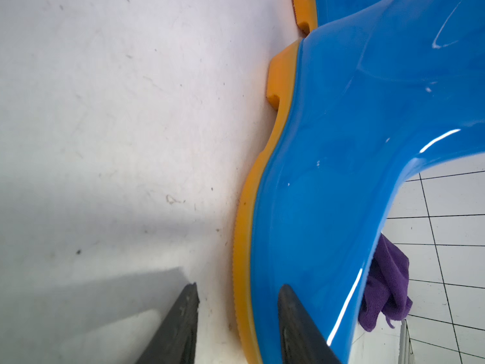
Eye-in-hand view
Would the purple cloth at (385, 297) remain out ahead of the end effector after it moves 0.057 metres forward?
Yes.

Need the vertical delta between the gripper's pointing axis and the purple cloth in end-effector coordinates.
Down: 0.160 metres.

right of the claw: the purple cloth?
Yes.

